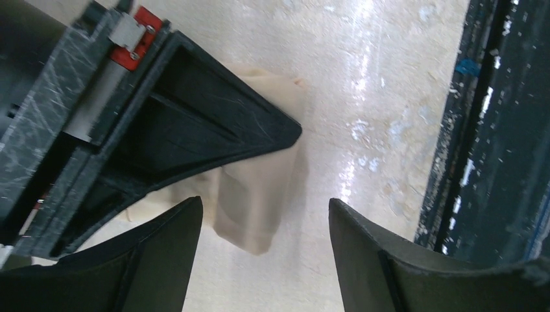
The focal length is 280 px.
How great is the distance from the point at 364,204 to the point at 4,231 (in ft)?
0.583

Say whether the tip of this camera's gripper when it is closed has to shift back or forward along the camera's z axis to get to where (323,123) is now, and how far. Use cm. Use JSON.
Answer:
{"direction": "forward", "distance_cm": 2.6}

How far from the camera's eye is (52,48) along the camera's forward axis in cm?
9.1

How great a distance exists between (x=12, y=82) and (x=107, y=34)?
33mm

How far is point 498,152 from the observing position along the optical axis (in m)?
0.180

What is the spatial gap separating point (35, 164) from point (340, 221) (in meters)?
0.110

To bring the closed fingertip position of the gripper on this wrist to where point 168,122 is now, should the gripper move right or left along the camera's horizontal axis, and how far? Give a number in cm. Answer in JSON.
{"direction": "left", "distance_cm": 4.0}

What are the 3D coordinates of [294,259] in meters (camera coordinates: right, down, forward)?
(0.011, 0.072, 0.197)

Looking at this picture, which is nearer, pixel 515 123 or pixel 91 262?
pixel 91 262

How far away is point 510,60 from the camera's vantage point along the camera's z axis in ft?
0.544

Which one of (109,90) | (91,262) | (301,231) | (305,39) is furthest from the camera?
(301,231)

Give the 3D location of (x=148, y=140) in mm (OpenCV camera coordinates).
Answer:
(-55, -7, 118)

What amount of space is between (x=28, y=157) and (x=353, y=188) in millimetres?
163

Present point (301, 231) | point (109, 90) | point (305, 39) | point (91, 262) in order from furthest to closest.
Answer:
point (301, 231) → point (305, 39) → point (109, 90) → point (91, 262)

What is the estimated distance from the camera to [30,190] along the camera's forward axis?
93 mm

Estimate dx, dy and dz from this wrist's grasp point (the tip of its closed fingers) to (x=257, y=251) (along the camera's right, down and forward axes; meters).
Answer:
(-0.007, 0.040, 0.042)

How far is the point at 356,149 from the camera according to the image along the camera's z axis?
0.179 m

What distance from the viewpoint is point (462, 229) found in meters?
0.193

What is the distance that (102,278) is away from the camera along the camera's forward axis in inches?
2.49

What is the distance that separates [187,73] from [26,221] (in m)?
0.079

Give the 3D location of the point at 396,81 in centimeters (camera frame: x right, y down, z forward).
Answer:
(7.2, -4.6, 17.0)

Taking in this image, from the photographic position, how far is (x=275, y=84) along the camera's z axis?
0.542ft

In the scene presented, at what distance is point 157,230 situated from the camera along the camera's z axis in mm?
96

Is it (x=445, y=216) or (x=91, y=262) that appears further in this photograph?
(x=445, y=216)

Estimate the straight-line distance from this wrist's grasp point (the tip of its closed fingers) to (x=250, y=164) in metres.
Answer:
0.028

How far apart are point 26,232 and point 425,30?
0.214m

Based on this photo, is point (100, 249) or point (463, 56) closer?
point (100, 249)
